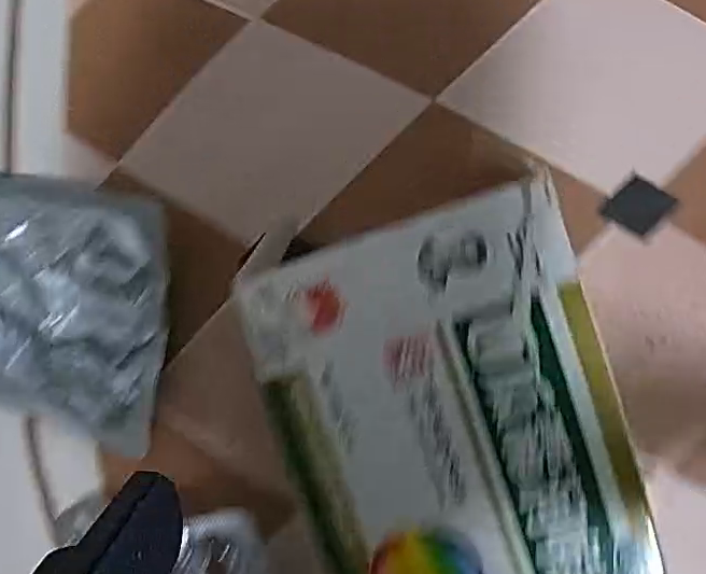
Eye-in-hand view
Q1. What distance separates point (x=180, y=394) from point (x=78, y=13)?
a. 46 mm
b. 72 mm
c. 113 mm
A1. c

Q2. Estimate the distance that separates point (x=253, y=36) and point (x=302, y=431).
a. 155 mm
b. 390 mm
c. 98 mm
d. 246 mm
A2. c

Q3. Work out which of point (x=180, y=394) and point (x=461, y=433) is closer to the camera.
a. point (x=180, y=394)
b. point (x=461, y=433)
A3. b

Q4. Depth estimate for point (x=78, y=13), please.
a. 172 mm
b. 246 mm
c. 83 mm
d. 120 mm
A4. a

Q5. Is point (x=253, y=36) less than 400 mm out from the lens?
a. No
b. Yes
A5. b

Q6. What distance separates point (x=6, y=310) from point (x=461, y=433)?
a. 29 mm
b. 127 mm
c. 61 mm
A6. b

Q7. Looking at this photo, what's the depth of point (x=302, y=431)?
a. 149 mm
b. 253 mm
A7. a

